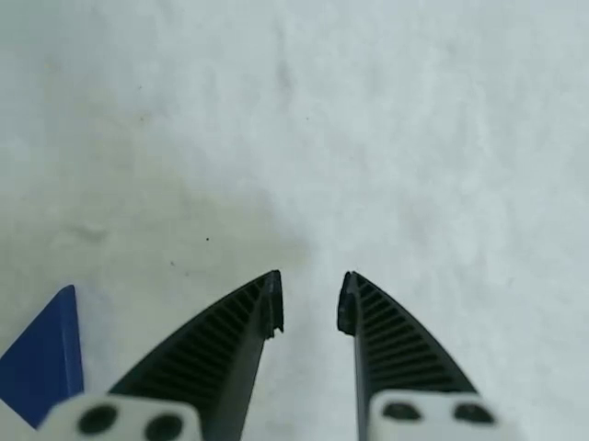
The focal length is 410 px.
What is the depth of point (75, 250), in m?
0.148
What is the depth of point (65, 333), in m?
0.144
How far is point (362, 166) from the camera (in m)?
0.140
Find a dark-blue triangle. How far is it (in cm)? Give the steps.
Position in the image: (41, 363)
Endpoints: (24, 331), (83, 384)
Size in pixels = √((83 - 24)² + (384 - 331)²) = 79 px
Real size ≈ 2.7 cm
Depth = focal length · real size / size in pixels = 410 · 2.7 / 79 = 14.0 cm
